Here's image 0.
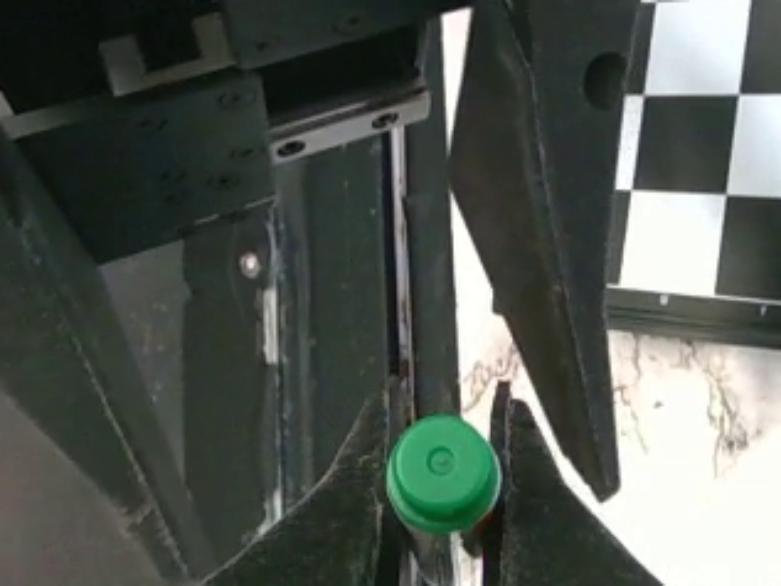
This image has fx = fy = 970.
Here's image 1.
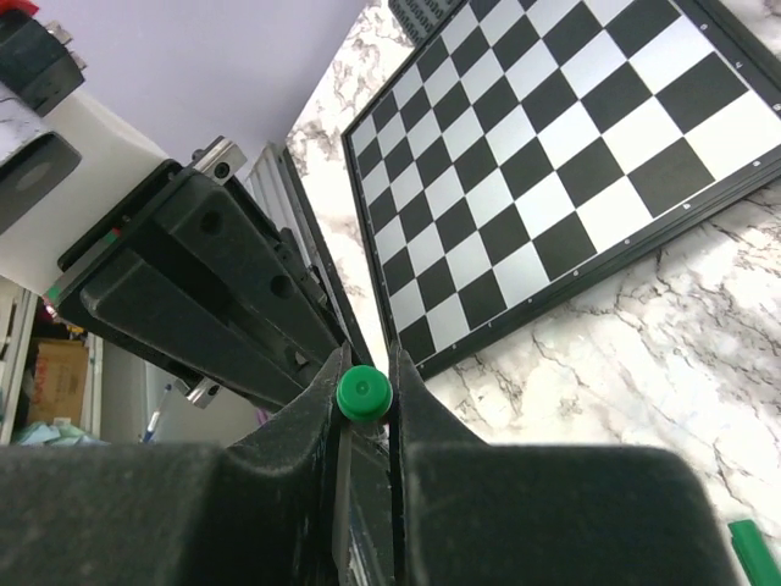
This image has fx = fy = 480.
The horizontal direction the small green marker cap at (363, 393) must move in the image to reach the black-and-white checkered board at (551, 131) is right.
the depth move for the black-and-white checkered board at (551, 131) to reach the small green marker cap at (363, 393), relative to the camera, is closer
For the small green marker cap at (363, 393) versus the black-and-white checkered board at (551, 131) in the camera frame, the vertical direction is down.
